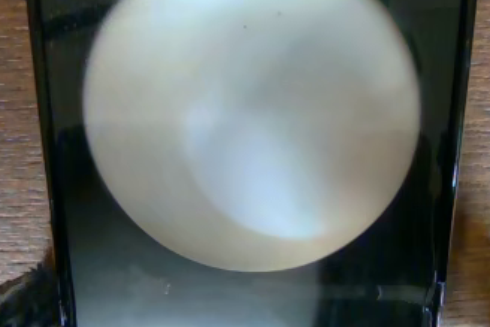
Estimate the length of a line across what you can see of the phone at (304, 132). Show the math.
Real span ≈ 7.7 cm
Endpoints: (42, 132), (460, 132)
Span in pixels = 460 - 42 = 418 px
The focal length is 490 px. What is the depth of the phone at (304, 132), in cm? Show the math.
Depth = focal length · real span / span in pixels = 490 · 7.7 / 418 = 9.0 cm
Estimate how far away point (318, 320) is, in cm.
9.7
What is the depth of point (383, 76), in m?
0.086
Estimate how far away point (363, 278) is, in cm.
9.5
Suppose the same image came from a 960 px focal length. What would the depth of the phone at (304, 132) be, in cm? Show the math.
Depth = focal length · real span / span in pixels = 960 · 7.7 / 418 = 17.7 cm
